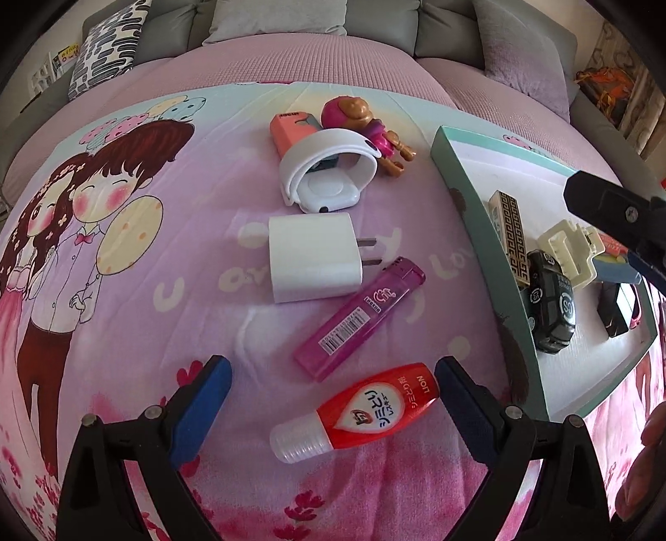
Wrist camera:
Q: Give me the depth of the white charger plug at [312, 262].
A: Approx. 5.1 in
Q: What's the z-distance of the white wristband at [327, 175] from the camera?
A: Approx. 6.7 in
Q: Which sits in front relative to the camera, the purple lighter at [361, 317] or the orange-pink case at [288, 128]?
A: The purple lighter
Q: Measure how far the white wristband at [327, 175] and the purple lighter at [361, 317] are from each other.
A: Approx. 4.0 in
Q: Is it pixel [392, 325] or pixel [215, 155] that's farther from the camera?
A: Pixel [215, 155]
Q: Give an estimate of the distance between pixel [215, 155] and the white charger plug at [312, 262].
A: Approx. 5.7 in
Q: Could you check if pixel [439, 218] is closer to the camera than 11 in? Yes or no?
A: Yes
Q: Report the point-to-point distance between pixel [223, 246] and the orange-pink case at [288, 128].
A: Approx. 4.4 in
